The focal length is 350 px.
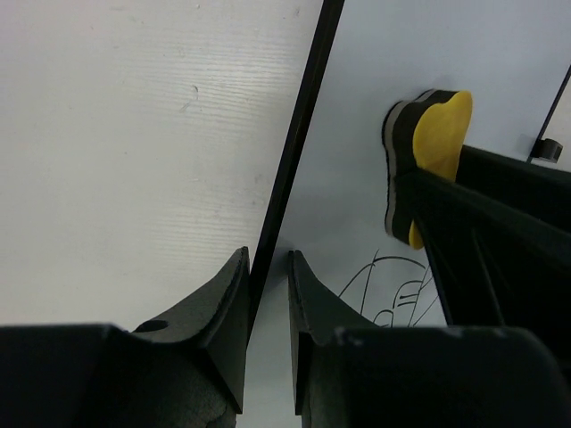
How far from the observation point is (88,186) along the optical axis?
0.276 metres

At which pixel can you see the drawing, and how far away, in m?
(393,284), 0.209 m

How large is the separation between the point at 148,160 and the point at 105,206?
53mm

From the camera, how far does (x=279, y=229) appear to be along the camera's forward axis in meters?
0.147

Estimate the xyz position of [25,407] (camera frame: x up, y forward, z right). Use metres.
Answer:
(-0.017, 0.030, -0.022)

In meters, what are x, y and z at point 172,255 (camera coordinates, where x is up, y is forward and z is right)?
(-0.031, 0.293, -0.093)

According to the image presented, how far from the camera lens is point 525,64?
20.3 centimetres

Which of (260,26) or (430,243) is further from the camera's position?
(260,26)

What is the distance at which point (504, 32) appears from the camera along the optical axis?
18.2 centimetres

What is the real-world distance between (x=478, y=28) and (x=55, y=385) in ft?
0.689

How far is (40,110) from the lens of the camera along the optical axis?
0.852 ft

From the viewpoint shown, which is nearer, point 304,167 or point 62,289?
point 304,167

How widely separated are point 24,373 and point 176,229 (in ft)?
0.863

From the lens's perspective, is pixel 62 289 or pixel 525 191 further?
pixel 62 289

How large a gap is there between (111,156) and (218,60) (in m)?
0.110

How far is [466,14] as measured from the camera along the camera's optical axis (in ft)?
0.529

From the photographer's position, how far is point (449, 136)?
15.3cm

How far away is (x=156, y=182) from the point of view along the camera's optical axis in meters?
0.276
